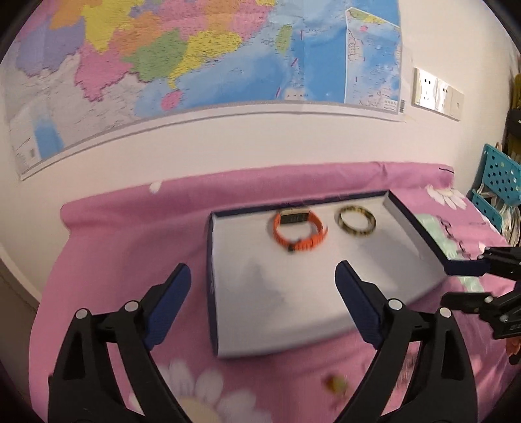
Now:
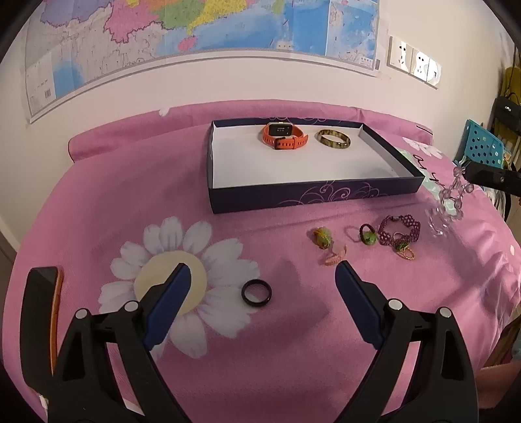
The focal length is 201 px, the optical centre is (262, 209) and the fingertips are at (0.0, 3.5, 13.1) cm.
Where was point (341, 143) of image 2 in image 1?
[365, 230]
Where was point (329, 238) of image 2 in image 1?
[342, 387]
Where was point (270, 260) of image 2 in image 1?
[283, 409]
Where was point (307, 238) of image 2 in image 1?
[321, 384]
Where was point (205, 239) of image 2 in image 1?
[218, 389]
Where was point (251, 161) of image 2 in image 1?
[261, 275]
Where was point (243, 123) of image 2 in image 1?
[249, 210]
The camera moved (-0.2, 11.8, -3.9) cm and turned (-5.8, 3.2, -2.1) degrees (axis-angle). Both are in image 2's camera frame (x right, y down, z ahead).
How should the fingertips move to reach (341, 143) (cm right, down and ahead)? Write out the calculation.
In image 1: (365, 230)
Lens distortion: too large to triangulate
Depth by eye ≈ 30.1 cm
Right of the camera ≈ 13.0 cm
Down from the camera ≈ -10.9 cm
From the fingertips = (right, down, depth) - fingertips = (13.0, -10.9, 30.1) - (0.0, 3.5, 13.1) = (13.0, -14.4, 17.0) cm
Between the fingers? no
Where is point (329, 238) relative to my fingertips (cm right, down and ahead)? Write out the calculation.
In image 1: (342, 387)
Lens distortion: too large to triangulate
Depth by eye ≈ 17.0 cm
Right of the camera ≈ 6.0 cm
Down from the camera ≈ 2.6 cm
From the fingertips = (right, down, depth) - fingertips = (6.0, 2.6, 17.0) - (0.0, 3.5, 13.1) = (6.0, -0.9, 3.9) cm
Between the fingers? no
